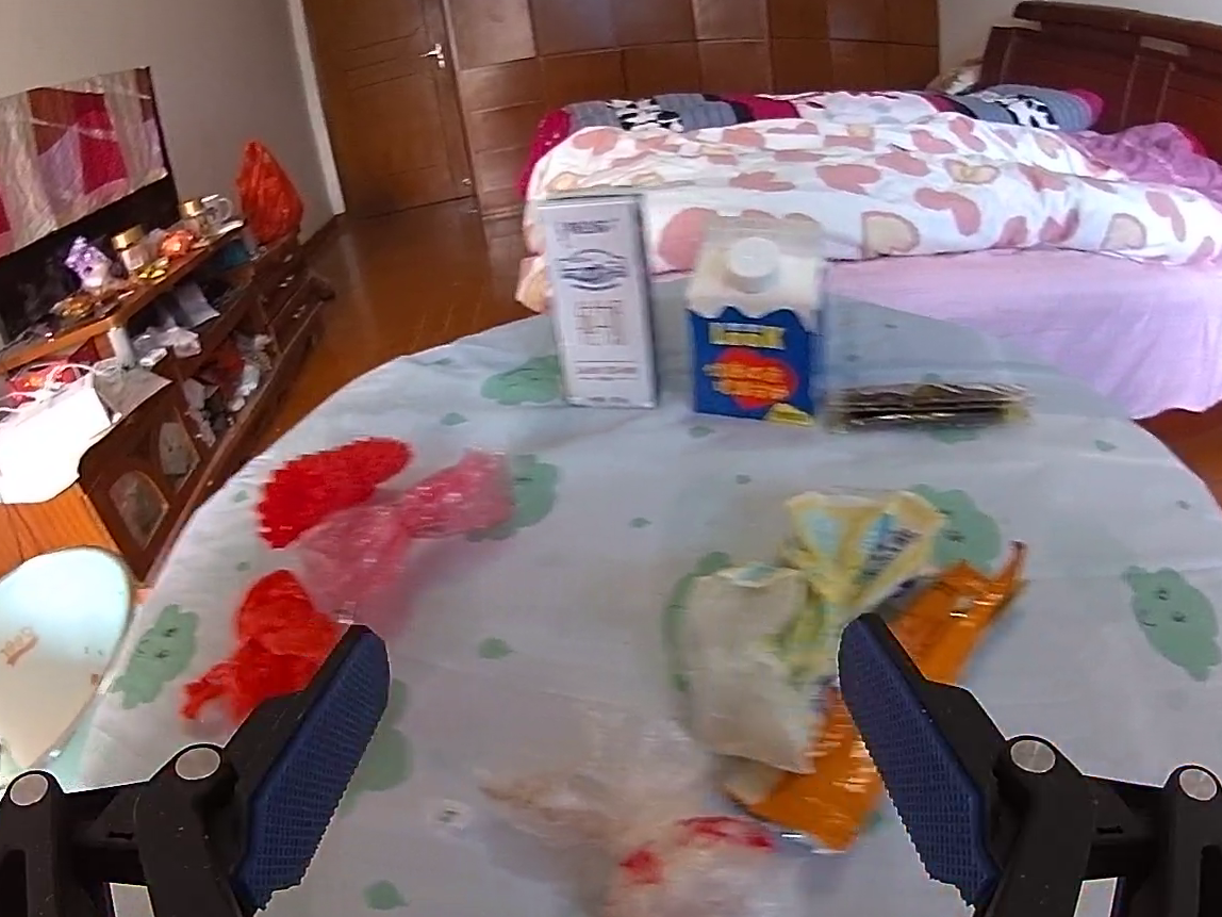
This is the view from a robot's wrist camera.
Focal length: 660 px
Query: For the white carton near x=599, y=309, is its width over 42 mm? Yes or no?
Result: yes
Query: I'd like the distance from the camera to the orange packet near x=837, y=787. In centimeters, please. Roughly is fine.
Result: Roughly 17 cm.
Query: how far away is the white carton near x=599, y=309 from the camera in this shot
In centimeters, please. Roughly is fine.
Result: It's roughly 37 cm from the lens.
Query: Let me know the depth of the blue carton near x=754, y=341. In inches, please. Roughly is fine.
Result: 14 in or so.
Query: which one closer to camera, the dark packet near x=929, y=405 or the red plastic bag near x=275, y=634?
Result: the red plastic bag
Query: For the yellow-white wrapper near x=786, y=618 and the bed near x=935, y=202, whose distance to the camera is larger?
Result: I think the bed.
